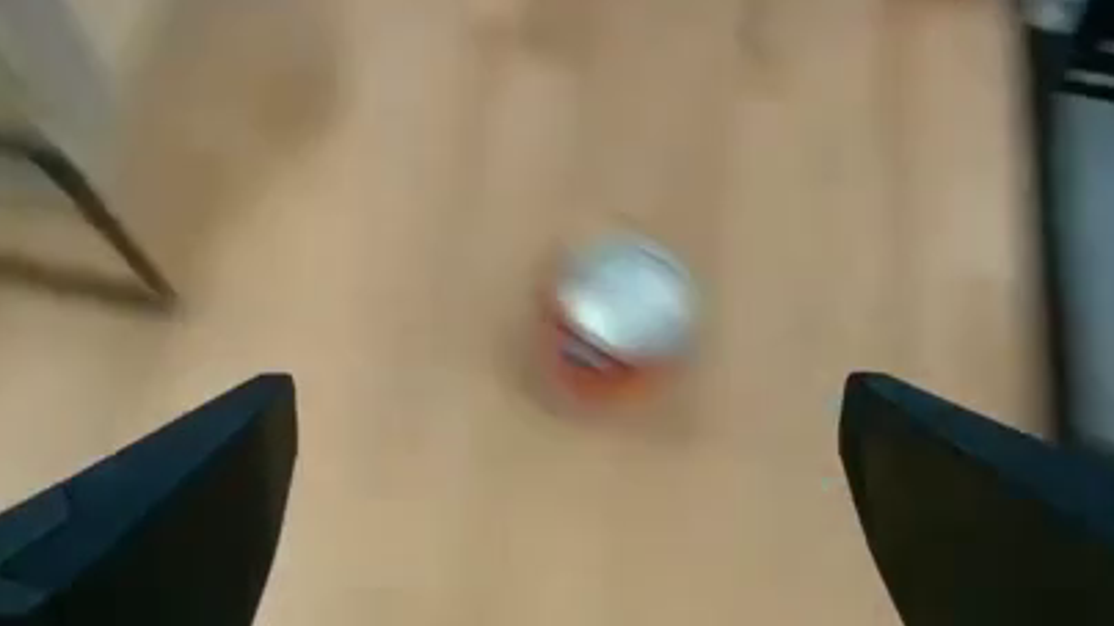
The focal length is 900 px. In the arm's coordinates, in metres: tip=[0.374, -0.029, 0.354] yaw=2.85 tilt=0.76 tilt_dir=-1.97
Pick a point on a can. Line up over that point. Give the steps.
Can: at (619, 304)
Going straight down, the gripper lands at: (428, 582)
Error right in the picture ≈ 0.072 m
Error up in the picture ≈ 0.102 m
Picture right, in the arm's axes = (cos(yaw), sin(yaw)) = (cos(2.85), sin(2.85)) = (-0.958, 0.287)
Picture up, in the arm's axes = (-sin(yaw), cos(yaw)) = (-0.287, -0.958)
Move = error right · picture right + error up · picture up = 0.072 · (-0.958, 0.287) + 0.102 · (-0.287, -0.958) = (-0.098, -0.077) m
Goal = tip + move = (0.374, -0.029) + (-0.098, -0.077) = (0.276, -0.106) m
Distance to move = √((-0.098)² + (-0.077)²) = 0.125 m
Already lined up (within 0.02 m)? 0.125 ≥ 0.02, so no
